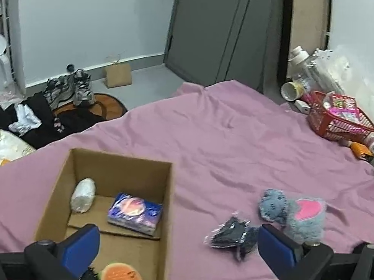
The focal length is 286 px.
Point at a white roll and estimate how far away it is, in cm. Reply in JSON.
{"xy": [83, 195], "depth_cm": 38.6}
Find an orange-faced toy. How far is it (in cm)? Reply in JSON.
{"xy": [121, 277], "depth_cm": 31.6}
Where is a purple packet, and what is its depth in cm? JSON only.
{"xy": [134, 213], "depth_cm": 39.5}
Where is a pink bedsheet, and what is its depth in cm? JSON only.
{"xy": [240, 142], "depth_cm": 58.0}
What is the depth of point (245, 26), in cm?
123.7
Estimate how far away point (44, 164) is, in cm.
45.9
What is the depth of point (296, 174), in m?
0.55
